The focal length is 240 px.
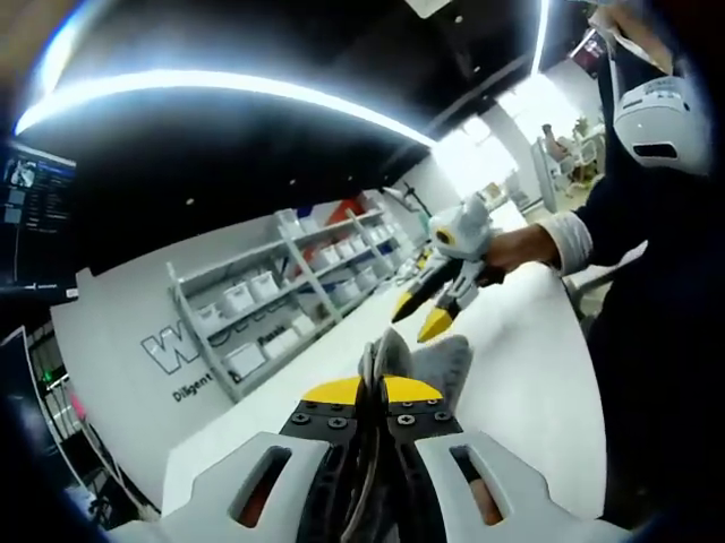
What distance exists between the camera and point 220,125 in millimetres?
1688

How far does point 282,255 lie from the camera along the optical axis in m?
3.277

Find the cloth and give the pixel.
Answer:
[392, 354]

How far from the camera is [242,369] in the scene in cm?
203.2

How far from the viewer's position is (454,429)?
6.0cm

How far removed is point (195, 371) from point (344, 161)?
385.1 cm

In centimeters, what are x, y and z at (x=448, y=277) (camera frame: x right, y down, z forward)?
(12.0, 1.1, 34.0)

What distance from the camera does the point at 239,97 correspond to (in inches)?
61.37

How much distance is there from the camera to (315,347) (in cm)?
116.0

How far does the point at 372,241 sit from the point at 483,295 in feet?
11.854

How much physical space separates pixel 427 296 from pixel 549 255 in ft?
0.711

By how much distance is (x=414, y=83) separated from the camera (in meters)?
2.763

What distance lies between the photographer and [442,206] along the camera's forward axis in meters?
5.719

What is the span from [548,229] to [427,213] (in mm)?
2208

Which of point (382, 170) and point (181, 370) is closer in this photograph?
point (181, 370)

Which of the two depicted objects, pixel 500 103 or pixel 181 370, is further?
pixel 500 103

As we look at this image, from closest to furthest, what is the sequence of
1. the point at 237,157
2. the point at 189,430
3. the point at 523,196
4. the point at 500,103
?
1. the point at 189,430
2. the point at 237,157
3. the point at 523,196
4. the point at 500,103

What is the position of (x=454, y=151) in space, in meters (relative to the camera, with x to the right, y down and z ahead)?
(2.172, -2.942, 5.109)
